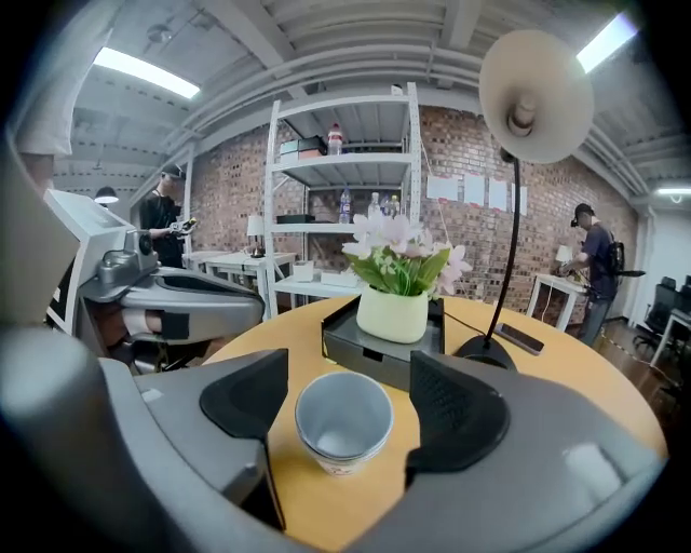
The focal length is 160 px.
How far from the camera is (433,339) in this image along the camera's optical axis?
0.811 feet

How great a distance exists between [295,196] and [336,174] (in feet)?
2.184

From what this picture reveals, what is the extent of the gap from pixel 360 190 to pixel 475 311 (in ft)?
4.470

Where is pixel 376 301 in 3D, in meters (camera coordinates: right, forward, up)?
(0.044, 0.253, -0.046)

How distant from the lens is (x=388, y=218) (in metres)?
0.218

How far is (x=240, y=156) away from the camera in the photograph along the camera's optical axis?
160.7 centimetres

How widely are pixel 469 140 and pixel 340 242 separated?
5.422 feet

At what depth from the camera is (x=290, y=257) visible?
5.379ft

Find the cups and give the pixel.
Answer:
[343,420]

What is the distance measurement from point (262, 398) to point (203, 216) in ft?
9.864

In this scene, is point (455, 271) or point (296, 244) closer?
point (455, 271)

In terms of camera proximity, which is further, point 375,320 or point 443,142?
point 443,142

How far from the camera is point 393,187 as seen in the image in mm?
1323

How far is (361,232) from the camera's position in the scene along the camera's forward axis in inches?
9.75

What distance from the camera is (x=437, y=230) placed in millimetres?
1374

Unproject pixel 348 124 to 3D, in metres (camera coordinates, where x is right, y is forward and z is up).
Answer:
(-0.001, 1.015, 1.158)

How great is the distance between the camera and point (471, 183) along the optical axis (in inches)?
47.10

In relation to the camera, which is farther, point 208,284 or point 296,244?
point 296,244
